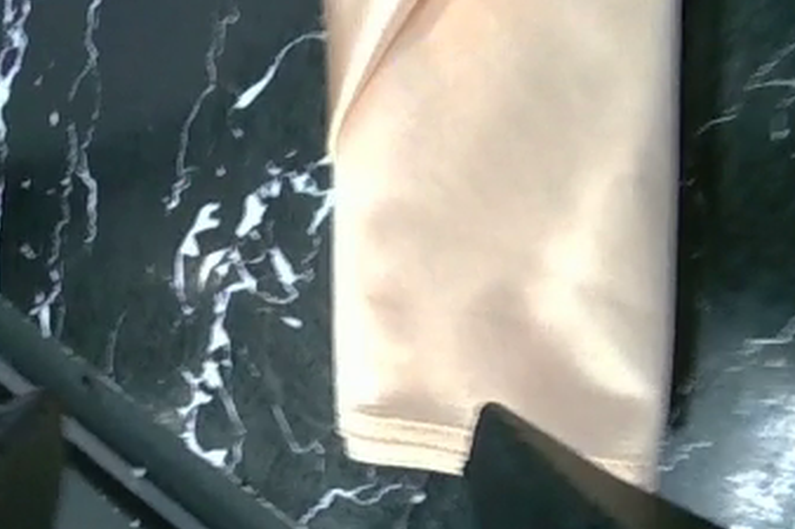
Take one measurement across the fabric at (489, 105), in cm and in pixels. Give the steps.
Actual size: about 8.4 cm
Endpoints: (332, 105), (676, 105)
Apparent size = 676 - 332 = 344 px
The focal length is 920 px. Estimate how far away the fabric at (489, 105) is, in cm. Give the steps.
Distance = focal length * actual size / apparent size = 920 * 8.4 / 344 = 22.5 cm
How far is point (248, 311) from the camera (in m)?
0.298
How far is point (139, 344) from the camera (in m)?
0.330
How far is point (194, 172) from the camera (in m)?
0.301
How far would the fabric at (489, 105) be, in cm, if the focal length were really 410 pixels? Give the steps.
Distance = focal length * actual size / apparent size = 410 * 8.4 / 344 = 10.0 cm
